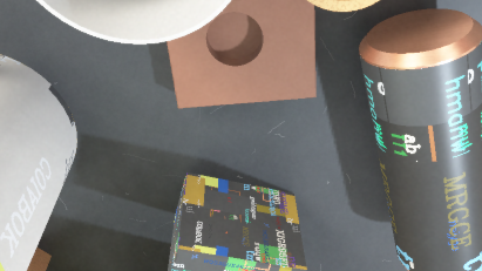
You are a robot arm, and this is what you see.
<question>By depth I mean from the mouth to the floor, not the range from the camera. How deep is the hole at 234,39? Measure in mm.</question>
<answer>about 9 millimetres</answer>
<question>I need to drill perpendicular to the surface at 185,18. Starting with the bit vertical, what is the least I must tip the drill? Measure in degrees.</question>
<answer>about 88 deg</answer>
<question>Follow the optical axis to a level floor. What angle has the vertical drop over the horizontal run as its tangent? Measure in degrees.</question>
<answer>about 59 deg</answer>
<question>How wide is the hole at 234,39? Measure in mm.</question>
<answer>about 25 millimetres</answer>
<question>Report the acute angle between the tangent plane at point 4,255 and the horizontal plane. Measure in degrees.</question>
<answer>about 90 deg</answer>
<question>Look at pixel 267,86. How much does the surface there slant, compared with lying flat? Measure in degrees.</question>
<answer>about 0 deg</answer>
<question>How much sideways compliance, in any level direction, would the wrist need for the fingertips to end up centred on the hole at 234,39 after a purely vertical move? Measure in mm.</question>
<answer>about 8 millimetres</answer>
